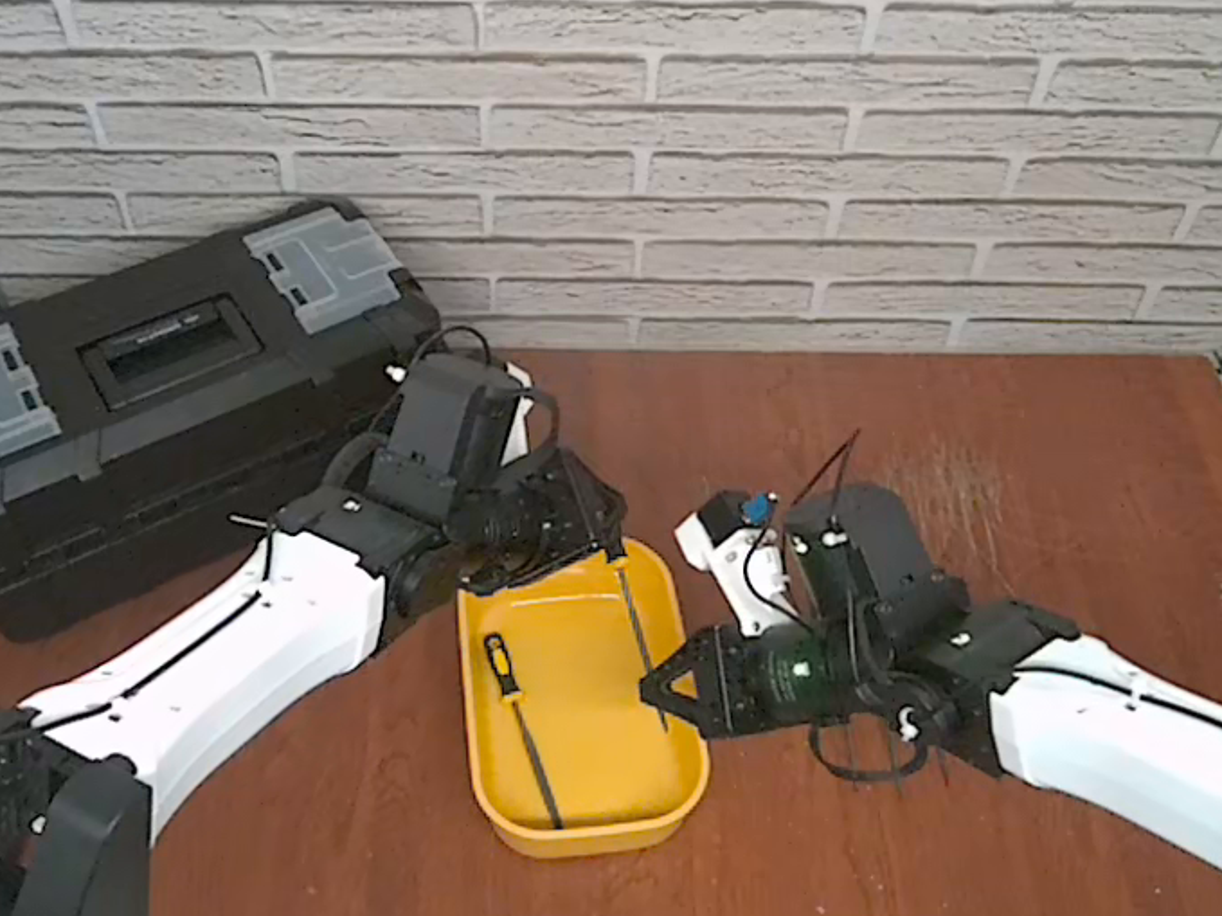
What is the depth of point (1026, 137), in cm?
109.4
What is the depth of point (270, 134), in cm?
109.2
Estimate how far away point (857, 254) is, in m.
1.19
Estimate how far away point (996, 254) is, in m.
1.19
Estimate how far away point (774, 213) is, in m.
1.15
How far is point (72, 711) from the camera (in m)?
0.50
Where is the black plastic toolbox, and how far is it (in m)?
(121, 447), 0.941 m
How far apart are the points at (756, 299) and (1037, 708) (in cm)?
68.7
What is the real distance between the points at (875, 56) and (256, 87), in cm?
49.7
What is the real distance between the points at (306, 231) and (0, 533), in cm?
34.7
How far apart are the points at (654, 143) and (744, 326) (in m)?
0.23
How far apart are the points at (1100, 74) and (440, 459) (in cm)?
69.0
